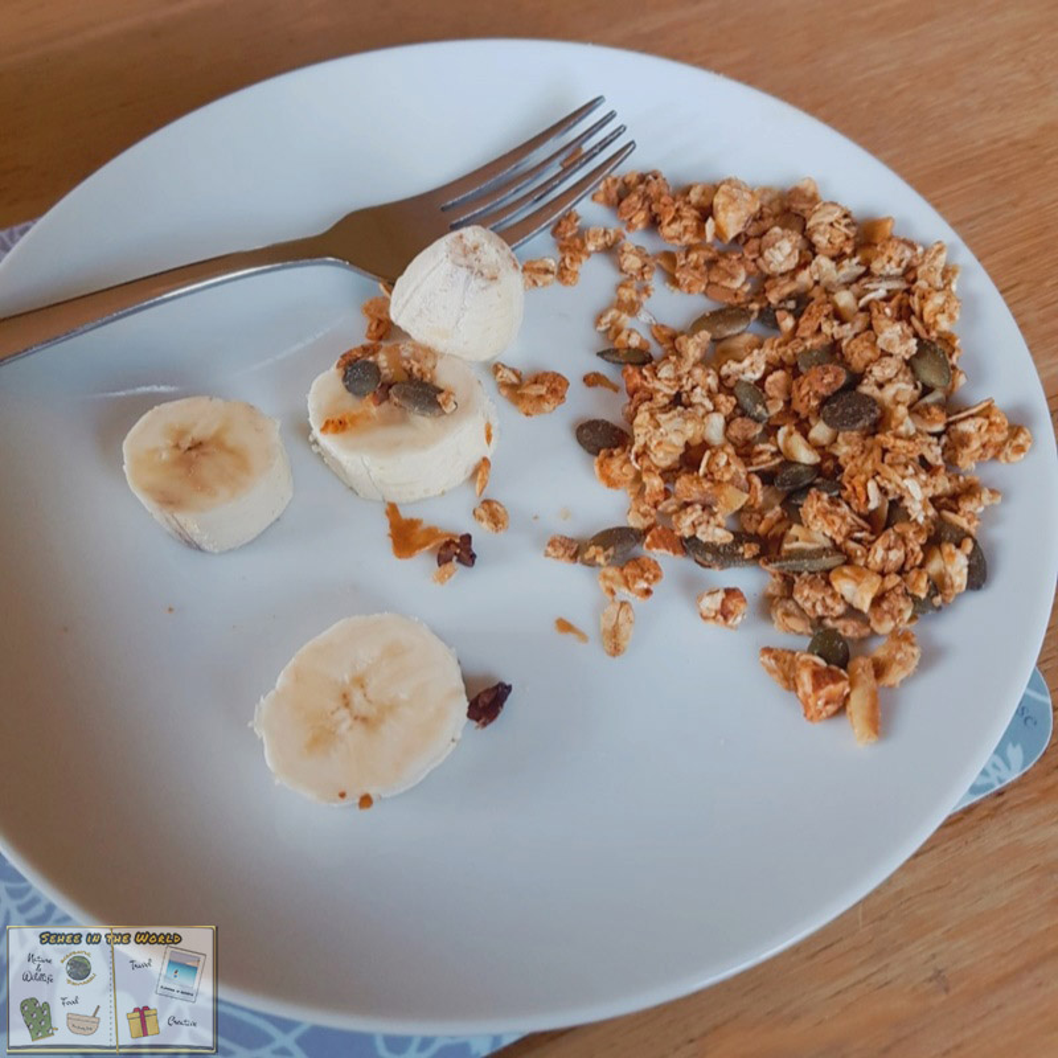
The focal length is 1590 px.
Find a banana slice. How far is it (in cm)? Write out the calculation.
Pixel: (363, 709)
Edges: (267, 762), (455, 656)
Size in the image = √((455 − 267)² + (762 − 656)²) = 216 px
Actual size ≈ 3.3 cm
Depth = focal length × actual size ÷ size in the image = 1590 × 3.3 ÷ 216 = 24.3 cm
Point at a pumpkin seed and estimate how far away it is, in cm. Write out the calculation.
Pixel: (724, 552)
Edges: (687, 552), (759, 550)
Size in the image = √((759 − 687)² + (552 − 550)²) = 72 px
Actual size ≈ 1.2 cm
Depth = focal length × actual size ÷ size in the image = 1590 × 1.2 ÷ 72 = 26.5 cm
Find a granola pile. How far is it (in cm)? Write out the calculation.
Pixel: (791, 422)
Edges: (692, 184), (874, 735)
Size in the image = √((874 − 692)² + (735 − 184)²) = 580 px
Actual size ≈ 9.8 cm
Depth = focal length × actual size ÷ size in the image = 1590 × 9.8 ÷ 580 = 26.9 cm
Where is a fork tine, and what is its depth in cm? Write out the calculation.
Pixel: (542, 187)
Edges: (452, 226), (624, 131)
Size in the image = √((624 − 452)² + (226 − 131)²) = 196 px
Actual size ≈ 3.6 cm
Depth = focal length × actual size ÷ size in the image = 1590 × 3.6 ÷ 196 = 29.2 cm
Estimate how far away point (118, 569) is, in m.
0.260
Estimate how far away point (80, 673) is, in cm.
25.1
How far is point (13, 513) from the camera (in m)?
0.261
